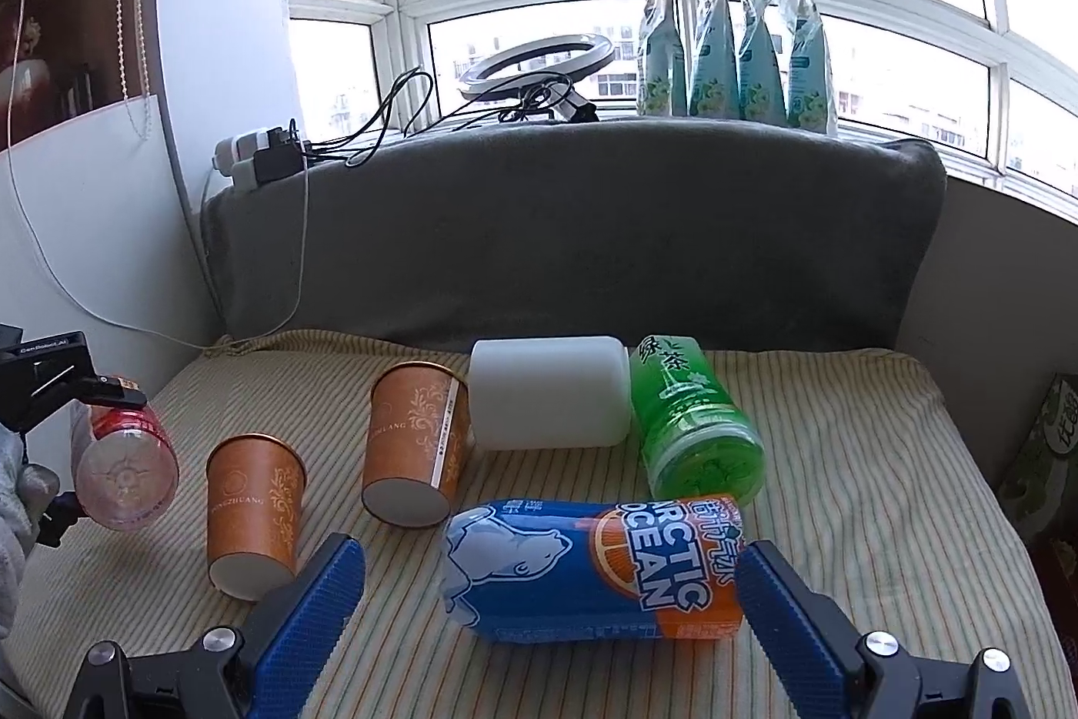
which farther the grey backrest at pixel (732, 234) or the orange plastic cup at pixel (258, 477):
The grey backrest.
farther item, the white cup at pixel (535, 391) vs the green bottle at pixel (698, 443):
The white cup.
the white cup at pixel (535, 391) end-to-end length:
10 cm.
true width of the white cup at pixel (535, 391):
7 cm.
